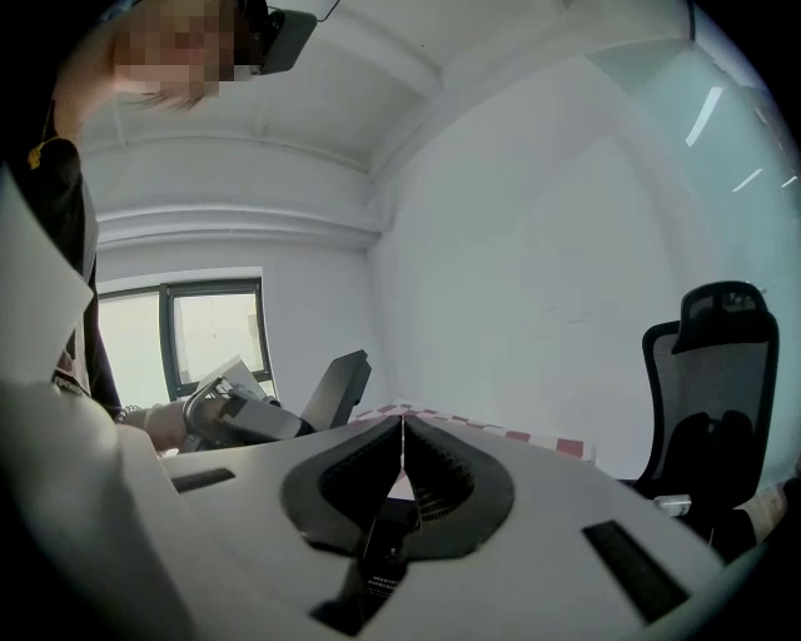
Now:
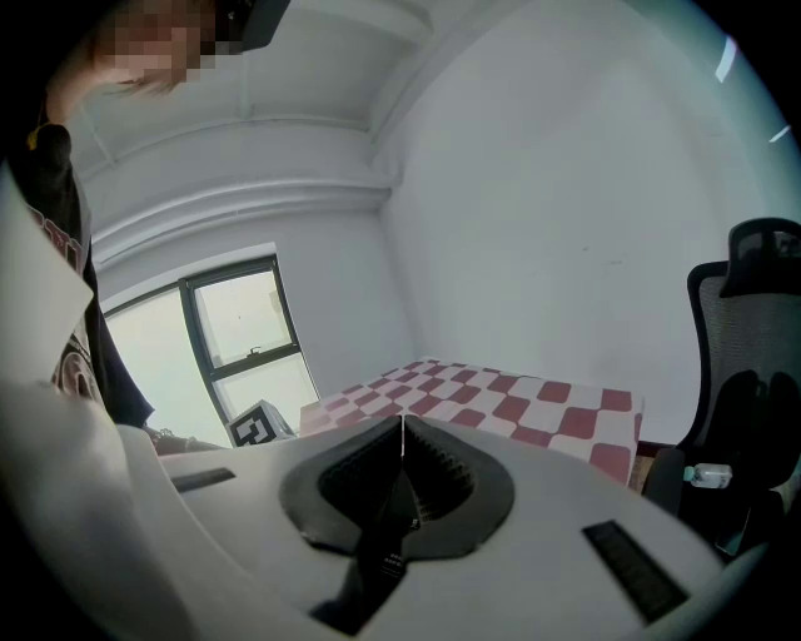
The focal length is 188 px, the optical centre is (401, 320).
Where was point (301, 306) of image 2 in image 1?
[278, 334]
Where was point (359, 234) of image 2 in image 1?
[345, 271]
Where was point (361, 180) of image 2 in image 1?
[354, 222]
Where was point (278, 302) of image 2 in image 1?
[256, 326]
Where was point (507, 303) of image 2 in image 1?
[479, 353]
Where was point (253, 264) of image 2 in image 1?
[237, 284]
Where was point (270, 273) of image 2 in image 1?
[253, 296]
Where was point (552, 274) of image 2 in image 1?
[521, 330]
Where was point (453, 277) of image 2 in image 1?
[430, 323]
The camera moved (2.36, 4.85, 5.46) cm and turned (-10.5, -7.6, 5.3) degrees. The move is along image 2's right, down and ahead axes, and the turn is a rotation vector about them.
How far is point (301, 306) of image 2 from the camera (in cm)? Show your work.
Same point in image 1: (278, 334)
Lens distortion: too large to triangulate
Estimated depth ≈ 145.6 cm
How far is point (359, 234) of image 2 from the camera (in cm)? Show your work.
Same point in image 1: (345, 271)
Lens distortion: small
Without the rotation = (345, 271) rotated by (10.5, 7.6, -5.3) degrees = (363, 239)
Disparity in y = 239 - 234 = 5 px, too small to triangulate
Estimated depth ≈ 172.1 cm
